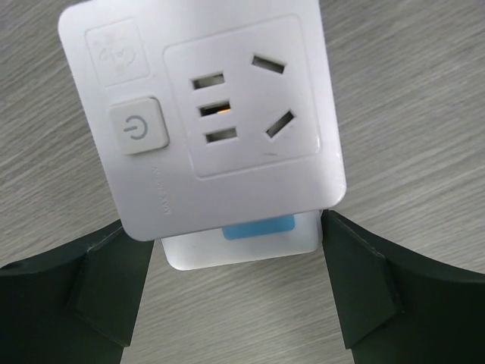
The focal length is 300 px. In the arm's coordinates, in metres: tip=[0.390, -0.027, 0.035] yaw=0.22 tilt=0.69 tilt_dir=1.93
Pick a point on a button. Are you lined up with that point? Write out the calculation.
Button: pixel (150, 142)
Where the gripper would land if it went straight down: (238, 217)
Gap right in the image ≈ -0.015 m
Gap up in the image ≈ 0.041 m
Image right, in the arm's axes = (cos(yaw), sin(yaw)) = (cos(0.22), sin(0.22)) = (0.976, 0.218)
Image up, in the arm's axes = (-sin(yaw), cos(yaw)) = (-0.218, 0.976)
Move = gap right × image right + gap up × image up = -0.015 × (0.976, 0.218) + 0.041 × (-0.218, 0.976) = (-0.024, 0.037) m
Target = tip + move = (0.390, -0.027) + (-0.024, 0.037) = (0.366, 0.010) m
Length of the move = √((-0.024)² + 0.037²) = 0.044 m
Lined up (within 0.02 m)? 0.044 ≥ 0.02, so no
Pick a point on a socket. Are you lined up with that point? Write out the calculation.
Socket: pixel (242, 98)
Where the gripper would land if it went straight down: (238, 217)
Gap right in the image ≈ 0.010 m
Gap up in the image ≈ 0.053 m
Image right, in the arm's axes = (cos(yaw), sin(yaw)) = (cos(0.22), sin(0.22)) = (0.976, 0.218)
Image up, in the arm's axes = (-sin(yaw), cos(yaw)) = (-0.218, 0.976)
Move = gap right × image right + gap up × image up = 0.010 × (0.976, 0.218) + 0.053 × (-0.218, 0.976) = (-0.002, 0.054) m
Target = tip + move = (0.390, -0.027) + (-0.002, 0.054) = (0.388, 0.027) m
Length of the move = √((-0.002)² + 0.054²) = 0.054 m
Lined up (within 0.02 m)? 0.054 ≥ 0.02, so no
